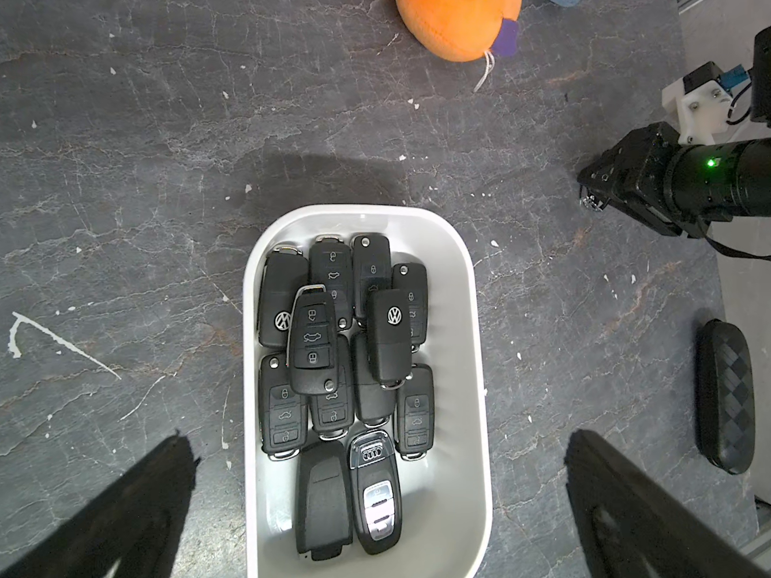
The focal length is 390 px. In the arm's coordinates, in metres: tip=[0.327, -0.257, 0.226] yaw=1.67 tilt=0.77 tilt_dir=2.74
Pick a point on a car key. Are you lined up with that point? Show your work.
Car key: at (283, 408)
Going straight down, the gripper lands at: (263, 370)
Gap right in the picture ~ 0.014 m
Gap up in the picture ~ -0.024 m
Picture right, in the arm's axes = (cos(yaw), sin(yaw)) = (cos(1.67), sin(1.67)) = (-0.099, 0.995)
Picture up, in the arm's axes = (-sin(yaw), cos(yaw)) = (-0.995, -0.099)
Move = gap right * picture right + gap up * picture up = 0.014 * (-0.099, 0.995) + (-0.024) * (-0.995, -0.099) = (0.022, 0.016) m
Goal = tip + move = (0.327, -0.257) + (0.022, 0.016) = (0.349, -0.241) m
Length of the move = sqrt(0.022**2 + 0.016**2) = 0.027 m
Lined up (within 0.02 m)? 0.027 >= 0.02, so no
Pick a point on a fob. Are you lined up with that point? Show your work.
Fob: at (375, 480)
Going straight down, the gripper lands at: (263, 370)
Gap right in the picture ~ 0.086 m
Gap up in the picture ~ -0.080 m
Picture right, in the arm's axes = (cos(yaw), sin(yaw)) = (cos(1.67), sin(1.67)) = (-0.099, 0.995)
Picture up, in the arm's axes = (-sin(yaw), cos(yaw)) = (-0.995, -0.099)
Move = gap right * picture right + gap up * picture up = 0.086 * (-0.099, 0.995) + (-0.080) * (-0.995, -0.099) = (0.071, 0.093) m
Goal = tip + move = (0.327, -0.257) + (0.071, 0.093) = (0.398, -0.164) m
Length of the move = sqrt(0.071**2 + 0.093**2) = 0.117 m
Lined up (within 0.02 m)? 0.117 >= 0.02, so no
